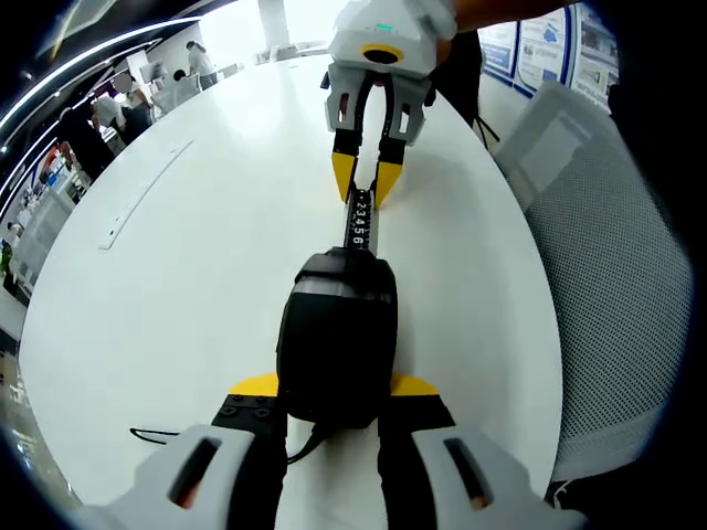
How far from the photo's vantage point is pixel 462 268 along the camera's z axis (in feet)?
0.59

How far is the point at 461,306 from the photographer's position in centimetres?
16.3

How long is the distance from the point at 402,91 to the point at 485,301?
187 millimetres

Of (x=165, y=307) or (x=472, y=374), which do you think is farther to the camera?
(x=165, y=307)

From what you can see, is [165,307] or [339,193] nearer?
[165,307]

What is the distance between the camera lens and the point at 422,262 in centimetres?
18.5

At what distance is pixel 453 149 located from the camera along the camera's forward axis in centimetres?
28.5

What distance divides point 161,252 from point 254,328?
16.3 centimetres

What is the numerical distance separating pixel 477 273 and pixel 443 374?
92mm

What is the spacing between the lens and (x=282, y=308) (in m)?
0.17

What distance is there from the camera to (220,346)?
0.15m

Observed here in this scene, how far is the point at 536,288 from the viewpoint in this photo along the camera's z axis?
0.16 meters

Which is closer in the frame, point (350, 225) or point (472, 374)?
point (472, 374)

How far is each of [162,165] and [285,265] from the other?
16.54 inches

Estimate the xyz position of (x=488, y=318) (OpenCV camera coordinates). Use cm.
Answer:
(11.3, 4.0, 15.5)

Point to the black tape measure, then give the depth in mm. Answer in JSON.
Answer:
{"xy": [337, 331], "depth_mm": 81}

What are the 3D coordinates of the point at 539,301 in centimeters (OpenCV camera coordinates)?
(18.0, 3.2, 15.7)

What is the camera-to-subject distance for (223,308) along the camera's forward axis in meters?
0.17
